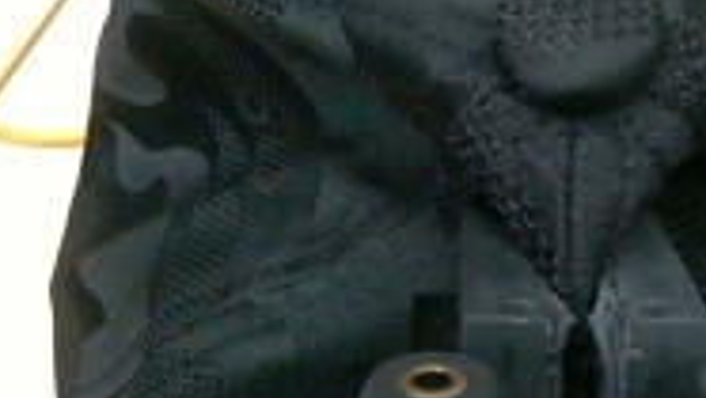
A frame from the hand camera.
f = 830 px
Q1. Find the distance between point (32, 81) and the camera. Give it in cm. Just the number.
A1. 34.2

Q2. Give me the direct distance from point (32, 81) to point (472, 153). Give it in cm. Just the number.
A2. 29.0

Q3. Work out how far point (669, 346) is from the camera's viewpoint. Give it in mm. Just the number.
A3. 76

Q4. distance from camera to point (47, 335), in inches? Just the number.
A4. 12.1

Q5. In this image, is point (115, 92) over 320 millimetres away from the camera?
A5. no

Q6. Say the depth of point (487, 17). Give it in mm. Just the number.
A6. 91

